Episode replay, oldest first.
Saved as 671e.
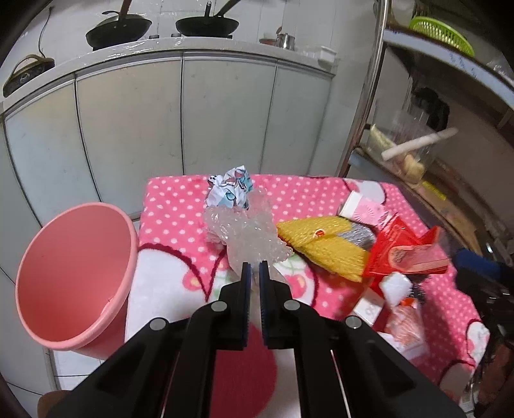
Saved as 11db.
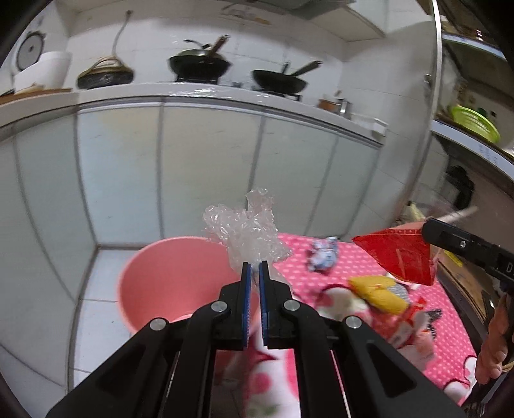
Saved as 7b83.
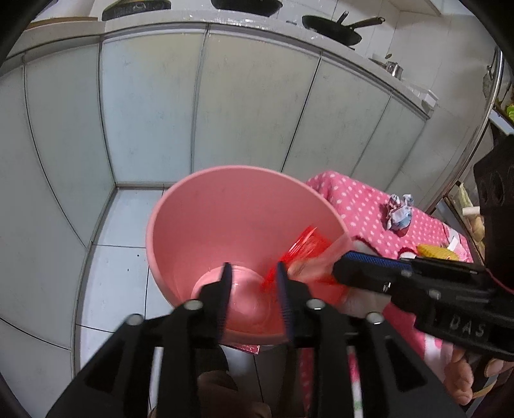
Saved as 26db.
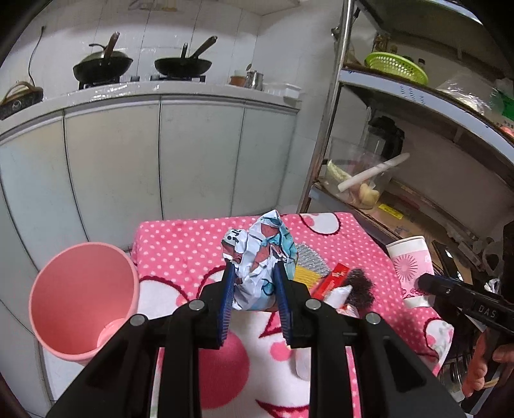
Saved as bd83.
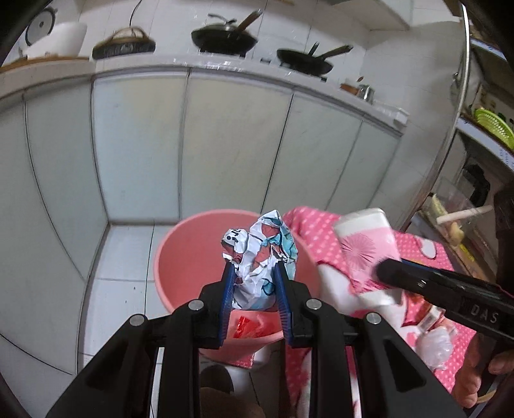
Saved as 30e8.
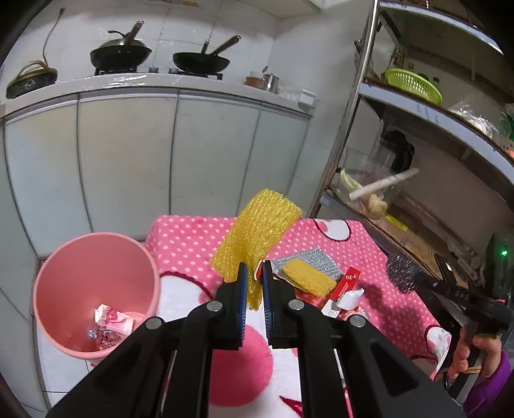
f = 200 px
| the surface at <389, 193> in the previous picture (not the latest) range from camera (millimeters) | 1016 |
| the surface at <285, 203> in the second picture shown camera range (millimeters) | 973 |
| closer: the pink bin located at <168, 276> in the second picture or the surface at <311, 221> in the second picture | pink bin located at <168, 276> in the second picture |
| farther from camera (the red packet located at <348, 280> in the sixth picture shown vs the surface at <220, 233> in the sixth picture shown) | surface at <220, 233> in the sixth picture shown |
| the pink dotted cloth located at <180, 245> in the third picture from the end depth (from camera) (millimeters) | 323 |
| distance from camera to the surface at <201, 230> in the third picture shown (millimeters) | 294 |
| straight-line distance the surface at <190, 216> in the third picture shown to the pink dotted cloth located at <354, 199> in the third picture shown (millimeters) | 241 |
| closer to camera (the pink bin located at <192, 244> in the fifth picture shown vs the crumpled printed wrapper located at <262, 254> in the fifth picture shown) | crumpled printed wrapper |
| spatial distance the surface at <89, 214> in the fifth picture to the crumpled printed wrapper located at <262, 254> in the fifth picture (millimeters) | 786 |
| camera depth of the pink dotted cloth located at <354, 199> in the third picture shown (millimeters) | 279 |
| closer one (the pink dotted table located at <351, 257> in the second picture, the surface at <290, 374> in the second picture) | surface at <290, 374> in the second picture |
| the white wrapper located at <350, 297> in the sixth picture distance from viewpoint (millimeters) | 208 |
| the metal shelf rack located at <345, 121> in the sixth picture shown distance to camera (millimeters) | 510 |
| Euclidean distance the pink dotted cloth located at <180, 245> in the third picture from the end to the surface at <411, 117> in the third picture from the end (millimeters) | 912 |
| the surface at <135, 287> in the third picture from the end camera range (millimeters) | 223 |
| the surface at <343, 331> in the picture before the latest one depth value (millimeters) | 63 |
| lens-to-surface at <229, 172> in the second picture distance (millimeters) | 799 |
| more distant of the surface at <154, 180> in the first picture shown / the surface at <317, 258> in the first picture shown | surface at <154, 180> in the first picture shown |
